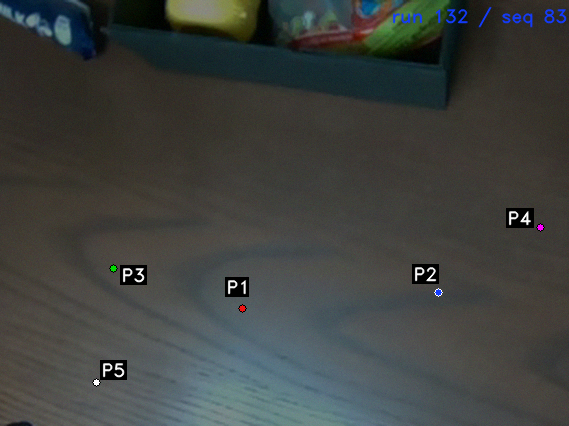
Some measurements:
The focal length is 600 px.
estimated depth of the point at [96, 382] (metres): 0.43
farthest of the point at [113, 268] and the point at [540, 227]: point at [113, 268]
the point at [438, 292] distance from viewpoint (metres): 0.37
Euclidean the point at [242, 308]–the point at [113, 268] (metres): 0.10
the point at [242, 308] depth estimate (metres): 0.41
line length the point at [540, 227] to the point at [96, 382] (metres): 0.32
